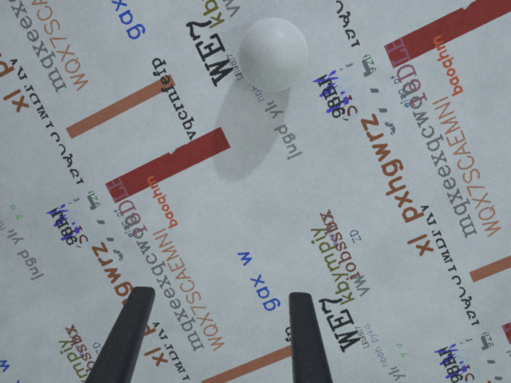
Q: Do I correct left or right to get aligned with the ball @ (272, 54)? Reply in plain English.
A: Relative to the gripper, the ball @ (272, 54) is on the right.
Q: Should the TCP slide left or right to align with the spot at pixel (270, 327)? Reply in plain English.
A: Measured against the claw, the spot at pixel (270, 327) lies right.
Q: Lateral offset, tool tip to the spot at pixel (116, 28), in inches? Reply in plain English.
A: The lateral shift required before the jaws line up with the spot at pixel (116, 28) is 3.2 inches left.
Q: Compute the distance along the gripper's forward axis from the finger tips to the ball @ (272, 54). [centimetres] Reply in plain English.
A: The remaining forward travel before the fingers are even with the ball @ (272, 54) is 12.7 centimetres.
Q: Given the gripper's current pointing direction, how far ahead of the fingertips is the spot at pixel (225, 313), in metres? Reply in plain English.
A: Depth-wise, along the approach, the spot at pixel (225, 313) lies in front of the fingers by 0.091 metres.
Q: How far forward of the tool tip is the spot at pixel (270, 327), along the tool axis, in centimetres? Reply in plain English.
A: For the fingertips to be even with the spot at pixel (270, 327), the arm must advance 8.6 centimetres.
